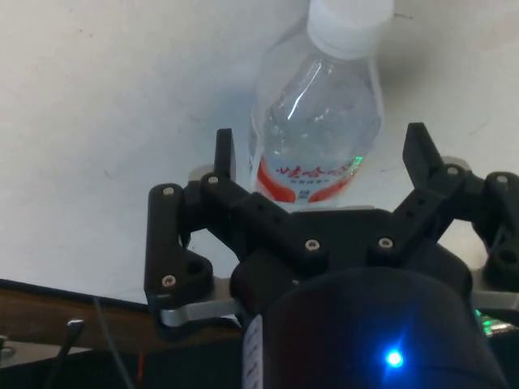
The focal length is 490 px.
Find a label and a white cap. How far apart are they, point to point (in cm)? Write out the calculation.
Label: at (285, 181), depth: about 25.6 cm
White cap: at (346, 28), depth: about 18.1 cm
Gap in the image plane: about 5.6 cm
Depth gap = 25.6 - 18.1 = 7.5 cm
Distance = sqrt(gap in the image plane^2 + depth gap^2) = sqrt(5.6^2 + 7.5^2) = 9.4 cm
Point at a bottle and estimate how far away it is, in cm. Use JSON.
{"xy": [318, 109], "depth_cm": 21.8}
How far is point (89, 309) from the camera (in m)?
0.882
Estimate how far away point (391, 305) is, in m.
0.111
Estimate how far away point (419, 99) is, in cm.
29.8
